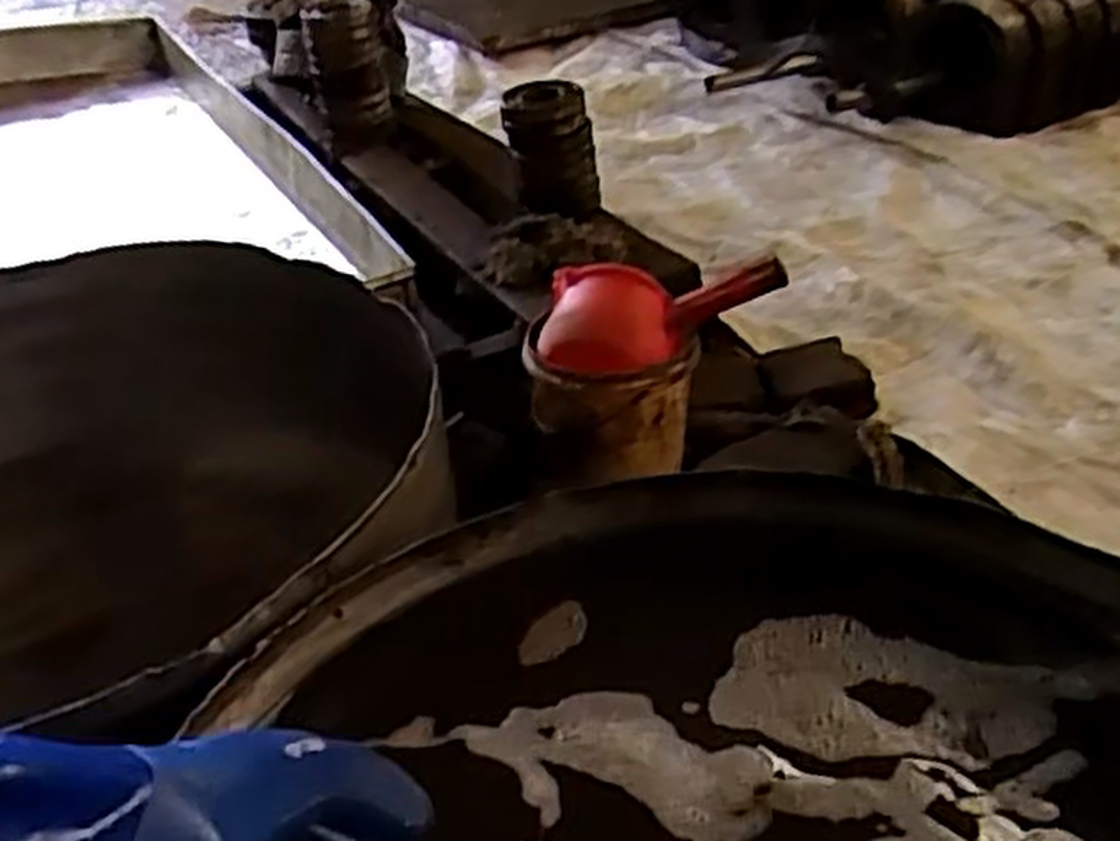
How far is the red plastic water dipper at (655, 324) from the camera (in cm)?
114.7
